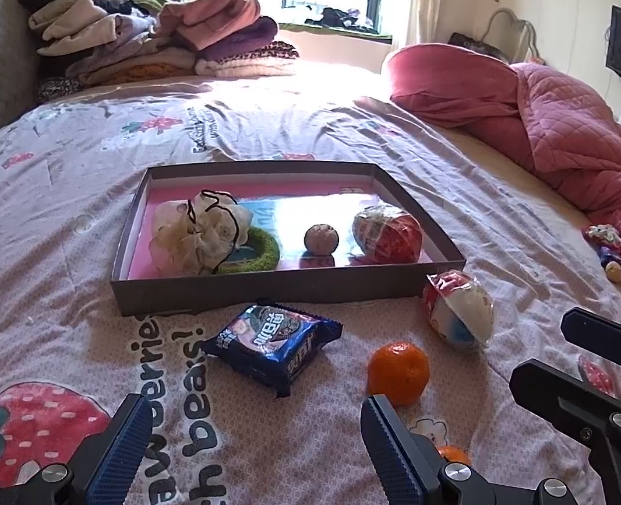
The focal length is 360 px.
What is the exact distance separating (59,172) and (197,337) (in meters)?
0.39

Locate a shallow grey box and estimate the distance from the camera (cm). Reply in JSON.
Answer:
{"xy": [265, 289], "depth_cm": 26.7}

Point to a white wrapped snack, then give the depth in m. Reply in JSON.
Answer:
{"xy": [461, 309], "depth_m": 0.241}

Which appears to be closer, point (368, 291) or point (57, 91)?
point (368, 291)

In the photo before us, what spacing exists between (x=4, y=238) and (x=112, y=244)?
0.488ft

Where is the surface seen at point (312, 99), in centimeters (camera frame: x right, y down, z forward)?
(1.4, -37.5, 82.7)

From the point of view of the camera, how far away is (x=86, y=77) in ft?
3.35

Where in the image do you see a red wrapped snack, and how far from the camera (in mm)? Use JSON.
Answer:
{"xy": [388, 234], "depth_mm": 306}

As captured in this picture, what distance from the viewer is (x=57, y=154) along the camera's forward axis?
1.595 feet

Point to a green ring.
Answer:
[259,254]

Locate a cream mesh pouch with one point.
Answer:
(196, 231)

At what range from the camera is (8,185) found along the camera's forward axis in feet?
1.30

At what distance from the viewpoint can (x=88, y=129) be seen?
58.5 cm

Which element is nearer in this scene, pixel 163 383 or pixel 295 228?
pixel 163 383

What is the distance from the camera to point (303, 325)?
8.75 inches

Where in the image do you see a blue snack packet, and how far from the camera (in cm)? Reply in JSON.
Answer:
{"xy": [271, 343], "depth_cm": 20.8}

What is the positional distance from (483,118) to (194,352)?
3.004 ft

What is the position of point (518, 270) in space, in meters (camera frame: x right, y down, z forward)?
(0.242, 0.012, 0.366)

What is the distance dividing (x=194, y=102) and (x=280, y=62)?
63.3cm

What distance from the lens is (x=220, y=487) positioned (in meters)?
0.16

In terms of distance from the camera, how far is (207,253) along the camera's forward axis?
248 millimetres

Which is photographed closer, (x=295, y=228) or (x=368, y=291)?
(x=368, y=291)

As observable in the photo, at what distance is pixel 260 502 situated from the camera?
0.506 ft
